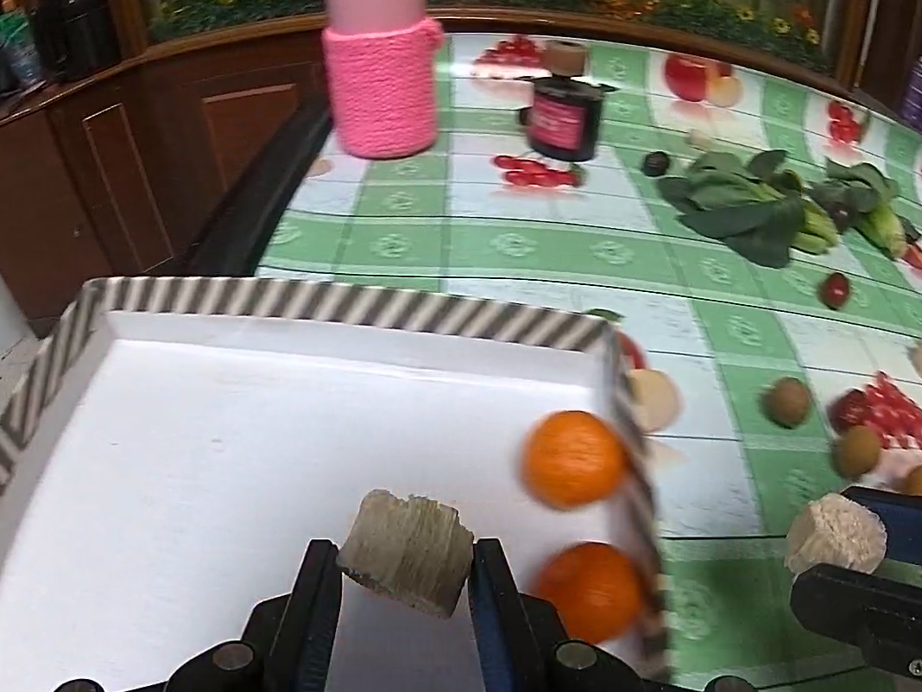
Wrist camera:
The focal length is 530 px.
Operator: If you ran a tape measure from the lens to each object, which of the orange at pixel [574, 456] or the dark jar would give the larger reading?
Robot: the dark jar
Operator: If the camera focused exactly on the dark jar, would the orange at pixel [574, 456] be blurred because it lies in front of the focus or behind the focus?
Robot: in front of the focus
